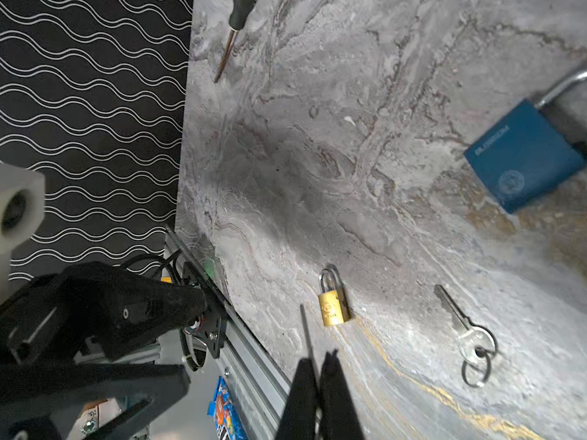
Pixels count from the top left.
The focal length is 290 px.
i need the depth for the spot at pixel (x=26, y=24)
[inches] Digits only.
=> 21.1
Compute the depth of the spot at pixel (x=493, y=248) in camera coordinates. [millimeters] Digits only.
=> 142
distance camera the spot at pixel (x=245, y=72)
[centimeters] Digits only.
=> 39.1
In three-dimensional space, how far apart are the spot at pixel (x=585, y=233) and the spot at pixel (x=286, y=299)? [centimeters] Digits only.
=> 24.3
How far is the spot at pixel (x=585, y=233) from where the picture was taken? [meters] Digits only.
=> 0.112
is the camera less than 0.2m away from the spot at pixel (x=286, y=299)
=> No
